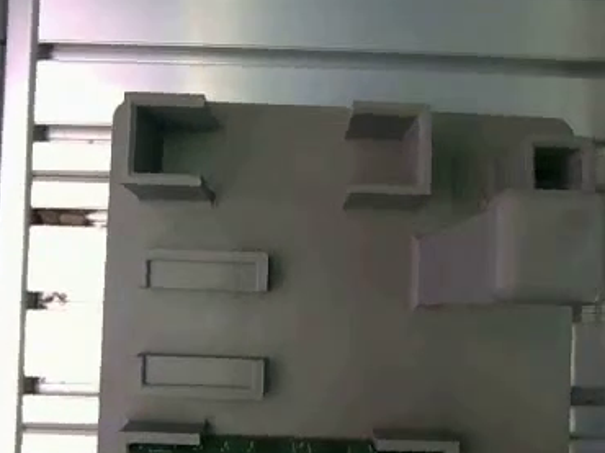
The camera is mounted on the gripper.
> Depth to the grey fixture plate at (329,277), please. Answer in centimeters. A rough figure will do.
30 centimetres
> Taking depth into account, what's the distance between the grey fixture plate at (329,277) and point (141,69)? Answer in centimeters. A rough figure will do.
13 centimetres
> Between point (525,416) and point (237,208), what's the distance? Answer in centimeters. A rough figure will do.
16 centimetres
> Compute the depth of point (237,208) in camera coordinates. Answer in centimeters. A rough figure will do.
30 centimetres
> Depth of point (507,391) from the viewer? Answer in centimeters. A rough figure will do.
30 centimetres
> what is distance of point (525,416) to the camera
Answer in centimeters. A rough figure will do.
30 centimetres
> Where along the depth axis is point (141,69), counting from the camera? Answer in centimeters. A rough figure will do.
31 centimetres
